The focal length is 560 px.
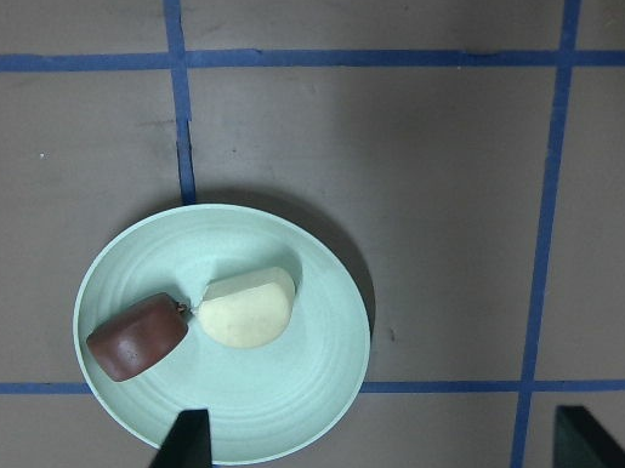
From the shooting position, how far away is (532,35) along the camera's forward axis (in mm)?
335

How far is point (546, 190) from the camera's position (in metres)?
0.368

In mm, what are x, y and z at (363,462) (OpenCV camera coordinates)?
(40, 180, 447)

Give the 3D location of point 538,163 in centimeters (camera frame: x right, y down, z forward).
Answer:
(14.8, -4.7, 36.2)

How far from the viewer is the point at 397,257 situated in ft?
1.273

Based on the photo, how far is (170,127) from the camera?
362 mm

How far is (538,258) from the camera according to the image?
0.385 metres

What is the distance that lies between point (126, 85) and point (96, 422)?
0.258 metres

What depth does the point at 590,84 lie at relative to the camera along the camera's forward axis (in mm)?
343

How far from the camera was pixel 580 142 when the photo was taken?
0.356 m

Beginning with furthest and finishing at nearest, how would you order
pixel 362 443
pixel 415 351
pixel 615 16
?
pixel 362 443 → pixel 415 351 → pixel 615 16

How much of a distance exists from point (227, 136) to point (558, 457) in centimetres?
27.8

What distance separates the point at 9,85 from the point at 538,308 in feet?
1.257

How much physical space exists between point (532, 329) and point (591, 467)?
0.297m

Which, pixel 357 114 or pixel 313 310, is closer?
pixel 357 114

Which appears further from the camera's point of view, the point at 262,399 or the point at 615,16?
the point at 262,399

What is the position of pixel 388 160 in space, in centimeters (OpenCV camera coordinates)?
(5.0, -4.8, 36.5)

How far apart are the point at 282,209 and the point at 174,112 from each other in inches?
3.66

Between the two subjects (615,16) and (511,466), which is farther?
(511,466)

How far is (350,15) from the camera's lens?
0.335 m

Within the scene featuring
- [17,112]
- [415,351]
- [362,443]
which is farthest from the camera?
[362,443]

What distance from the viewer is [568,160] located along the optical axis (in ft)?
1.182

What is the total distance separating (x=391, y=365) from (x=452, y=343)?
4.7 cm
